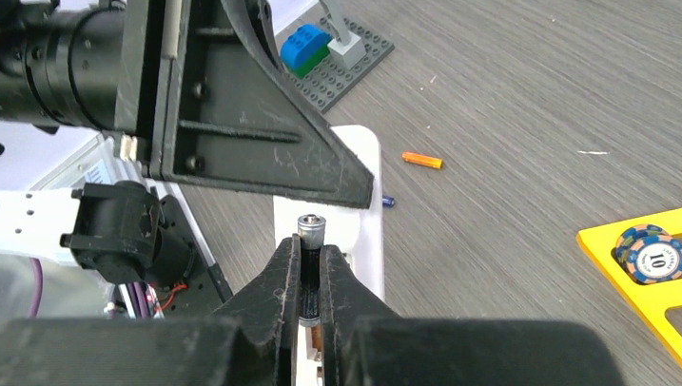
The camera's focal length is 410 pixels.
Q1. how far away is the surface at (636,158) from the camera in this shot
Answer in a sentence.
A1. From the look of it, the surface at (636,158) is 38.6 cm from the camera.

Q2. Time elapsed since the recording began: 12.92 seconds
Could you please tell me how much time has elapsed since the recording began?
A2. 12.92 seconds have elapsed since the recording began.

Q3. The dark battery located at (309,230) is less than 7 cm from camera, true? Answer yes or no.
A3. No.

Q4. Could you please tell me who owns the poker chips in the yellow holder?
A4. Can't tell from the photo

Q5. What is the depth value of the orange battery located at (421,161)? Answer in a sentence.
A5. From the viewpoint of this photo, the orange battery located at (421,161) is 44.2 cm away.

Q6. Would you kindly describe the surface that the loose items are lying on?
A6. A grey wood-grain surface

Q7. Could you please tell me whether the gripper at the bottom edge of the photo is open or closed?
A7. Closed around an object

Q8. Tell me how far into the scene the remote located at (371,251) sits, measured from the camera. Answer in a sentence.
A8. Measured from the camera, the remote located at (371,251) is 18.0 cm away.

